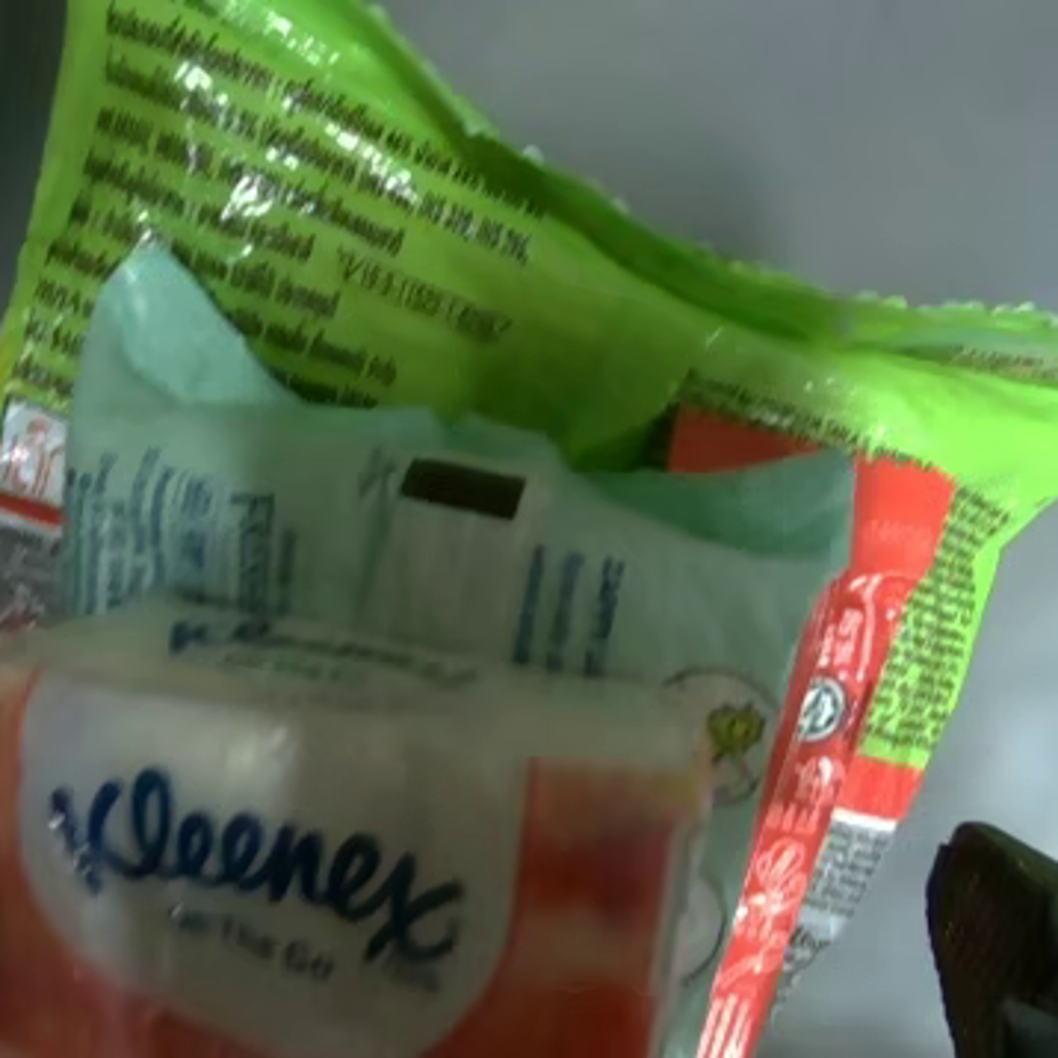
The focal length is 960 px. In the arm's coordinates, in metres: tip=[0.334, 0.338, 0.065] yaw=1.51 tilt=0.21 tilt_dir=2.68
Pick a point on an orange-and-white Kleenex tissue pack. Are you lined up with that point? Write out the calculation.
Orange-and-white Kleenex tissue pack: at (335, 858)
Going straight down, the gripper lands at: (421, 677)
Offset right in the image ≈ -0.010 m
Offset up in the image ≈ 0.018 m (measured in the arm's xy plane; from this camera angle, the point appears below the landing spot)
Image right, in the arm's axes = (cos(yaw), sin(yaw)) = (cos(1.51), sin(1.51)) = (0.061, 0.998)
Image up, in the arm's axes = (-sin(yaw), cos(yaw)) = (-0.998, 0.061)
Move = offset right × image right + offset up × image up = -0.010 × (0.061, 0.998) + 0.018 × (-0.998, 0.061) = (-0.019, -0.009) m
Target = tip + move = (0.334, 0.338) + (-0.019, -0.009) = (0.315, 0.329) m
Distance to move = √((-0.019)² + (-0.009)²) = 0.021 m
Lined up (within 0.02 m)? 0.021 ≥ 0.02, so no
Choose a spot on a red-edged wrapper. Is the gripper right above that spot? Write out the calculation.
Red-edged wrapper: at (852, 737)
Going straight down, the gripper lands at: (421, 677)
Offset right in the image ≈ 0.052 m
Offset up in the image ≈ 0.002 m
Image right, in the arm's axes = (cos(yaw), sin(yaw)) = (cos(1.51), sin(1.51)) = (0.061, 0.998)
Image up, in the arm's axes = (-sin(yaw), cos(yaw)) = (-0.998, 0.061)
Move = offset right × image right + offset up × image up = 0.052 × (0.061, 0.998) + 0.002 × (-0.998, 0.061) = (0.001, 0.052) m
Target = tip + move = (0.334, 0.338) + (0.001, 0.052) = (0.335, 0.390) m
Distance to move = √(0.001² + 0.052²) = 0.052 m
Lined up (within 0.02 m)? 0.052 ≥ 0.02, so no
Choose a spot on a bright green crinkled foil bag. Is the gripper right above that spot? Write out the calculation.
Bright green crinkled foil bag: at (391, 205)
Going straight down, the gripper lands at: (421, 677)
Offset right in the image ≈ -0.005 m
Offset up in the image ≈ 0.064 m
Image right, in the arm's axes = (cos(yaw), sin(yaw)) = (cos(1.51), sin(1.51)) = (0.061, 0.998)
Image up, in the arm's axes = (-sin(yaw), cos(yaw)) = (-0.998, 0.061)
Move = offset right × image right + offset up × image up = -0.005 × (0.061, 0.998) + 0.064 × (-0.998, 0.061) = (-0.064, -0.001) m
Target = tip + move = (0.334, 0.338) + (-0.064, -0.001) = (0.270, 0.337) m
Distance to move = √((-0.064)² + (-0.001)²) = 0.064 m
Lined up (within 0.02 m)? 0.064 ≥ 0.02, so no
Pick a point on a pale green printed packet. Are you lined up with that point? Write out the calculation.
Pale green printed packet: at (364, 548)
Going straight down, the gripper lands at: (421, 677)
Offset right in the image ≈ -0.008 m
Offset up in the image ≈ 0.035 m
Image right, in the arm's axes = (cos(yaw), sin(yaw)) = (cos(1.51), sin(1.51)) = (0.061, 0.998)
Image up, in the arm's axes = (-sin(yaw), cos(yaw)) = (-0.998, 0.061)
Move = offset right × image right + offset up × image up = -0.008 × (0.061, 0.998) + 0.035 × (-0.998, 0.061) = (-0.035, -0.006) m
Target = tip + move = (0.334, 0.338) + (-0.035, -0.006) = (0.299, 0.332) m
Distance to move = √((-0.035)² + (-0.006)²) = 0.036 m
Lined up (within 0.02 m)? 0.036 ≥ 0.02, so no
